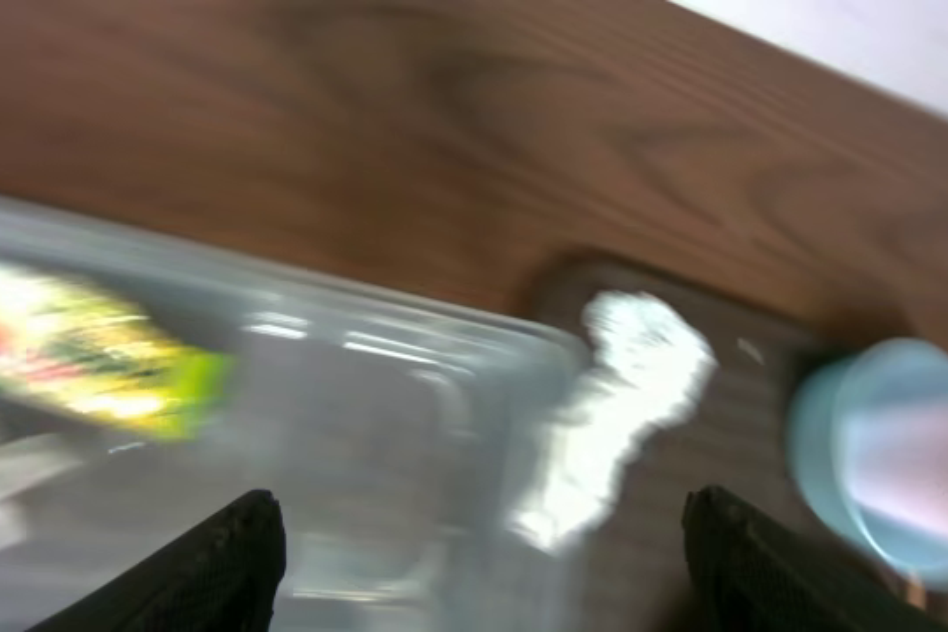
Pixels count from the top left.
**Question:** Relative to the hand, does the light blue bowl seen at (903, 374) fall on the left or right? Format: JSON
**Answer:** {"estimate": "right"}

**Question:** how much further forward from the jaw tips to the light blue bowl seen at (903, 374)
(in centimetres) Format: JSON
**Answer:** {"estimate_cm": 20.0}

